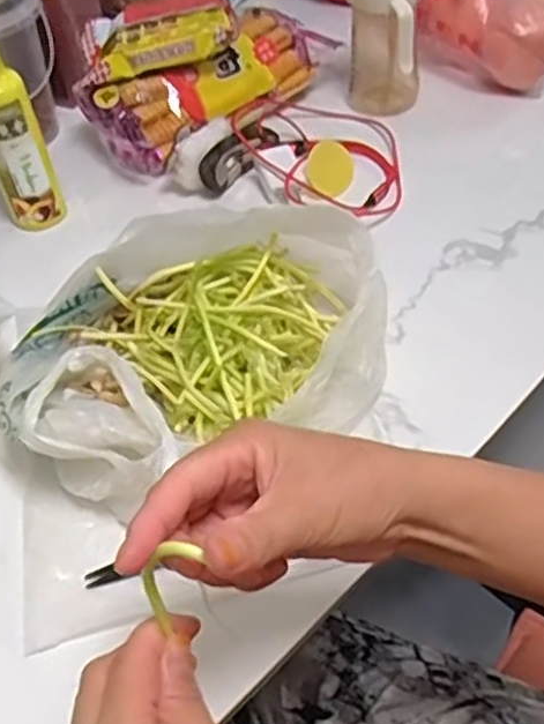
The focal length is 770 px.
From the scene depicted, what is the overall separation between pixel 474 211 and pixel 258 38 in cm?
30.4

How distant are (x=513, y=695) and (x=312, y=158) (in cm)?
49.2

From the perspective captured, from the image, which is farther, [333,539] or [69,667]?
[69,667]

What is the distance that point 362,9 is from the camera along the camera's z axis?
76.4cm

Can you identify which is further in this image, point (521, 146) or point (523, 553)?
point (521, 146)

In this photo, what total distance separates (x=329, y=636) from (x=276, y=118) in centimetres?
50.5

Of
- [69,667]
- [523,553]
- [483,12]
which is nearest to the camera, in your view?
[523,553]

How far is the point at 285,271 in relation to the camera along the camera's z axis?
58.1 cm

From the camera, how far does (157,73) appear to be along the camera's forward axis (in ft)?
2.529

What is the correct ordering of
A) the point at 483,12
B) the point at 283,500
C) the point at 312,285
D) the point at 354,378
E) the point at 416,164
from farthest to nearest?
the point at 416,164
the point at 483,12
the point at 312,285
the point at 354,378
the point at 283,500

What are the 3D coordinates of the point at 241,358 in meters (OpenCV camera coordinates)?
(-0.021, -0.002, 0.542)

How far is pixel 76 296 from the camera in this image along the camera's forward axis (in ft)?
1.876

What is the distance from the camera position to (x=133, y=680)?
0.991 feet

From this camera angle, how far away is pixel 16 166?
69.1 centimetres

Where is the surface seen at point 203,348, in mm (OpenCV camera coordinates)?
(-48, -10, 540)

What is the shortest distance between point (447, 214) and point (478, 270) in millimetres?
246

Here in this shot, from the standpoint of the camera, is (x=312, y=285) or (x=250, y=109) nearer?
(x=312, y=285)

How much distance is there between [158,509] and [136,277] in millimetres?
309

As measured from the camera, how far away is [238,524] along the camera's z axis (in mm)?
291

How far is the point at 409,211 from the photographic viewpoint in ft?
2.913

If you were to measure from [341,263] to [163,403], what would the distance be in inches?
6.86

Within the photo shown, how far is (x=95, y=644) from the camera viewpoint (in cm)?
44.9

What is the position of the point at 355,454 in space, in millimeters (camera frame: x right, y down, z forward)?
(35, 39, 324)
